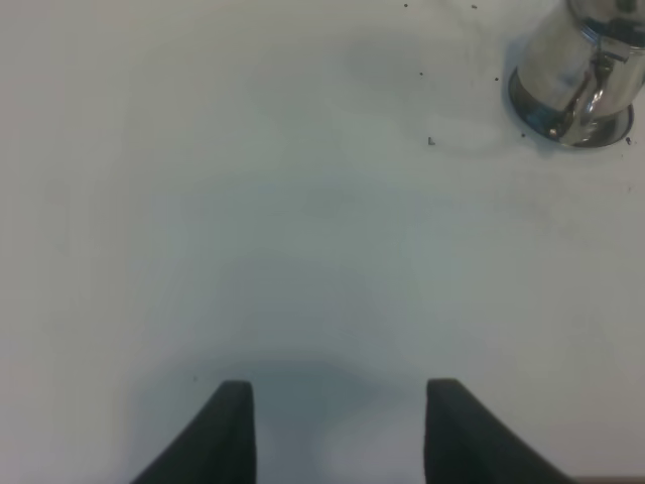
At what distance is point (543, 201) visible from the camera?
416 mm

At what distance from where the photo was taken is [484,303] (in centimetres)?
37.7

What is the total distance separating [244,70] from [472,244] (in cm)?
21.0

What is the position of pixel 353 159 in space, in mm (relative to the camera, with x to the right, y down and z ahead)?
(22, -55, 423)

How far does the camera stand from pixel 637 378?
360mm

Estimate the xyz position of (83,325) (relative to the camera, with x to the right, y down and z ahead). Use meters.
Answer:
(-0.137, 0.050, 0.355)

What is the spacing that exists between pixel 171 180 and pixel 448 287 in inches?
7.57

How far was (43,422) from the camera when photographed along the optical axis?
1.075ft

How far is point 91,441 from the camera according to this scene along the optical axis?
0.33 meters

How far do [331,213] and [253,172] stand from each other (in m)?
0.06

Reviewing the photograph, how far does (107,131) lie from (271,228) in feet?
0.44

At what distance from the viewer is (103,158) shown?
0.41 meters

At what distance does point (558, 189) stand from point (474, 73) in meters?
0.11

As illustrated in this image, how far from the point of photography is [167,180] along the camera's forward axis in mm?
405

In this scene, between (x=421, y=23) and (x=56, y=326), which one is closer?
(x=56, y=326)

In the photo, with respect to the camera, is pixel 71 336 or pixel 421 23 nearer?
pixel 71 336

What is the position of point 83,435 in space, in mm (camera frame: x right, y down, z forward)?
(-125, 103, 326)

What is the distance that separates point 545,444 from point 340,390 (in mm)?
115

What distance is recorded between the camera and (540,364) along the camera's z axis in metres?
0.36

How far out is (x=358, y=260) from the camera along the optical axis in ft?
1.26
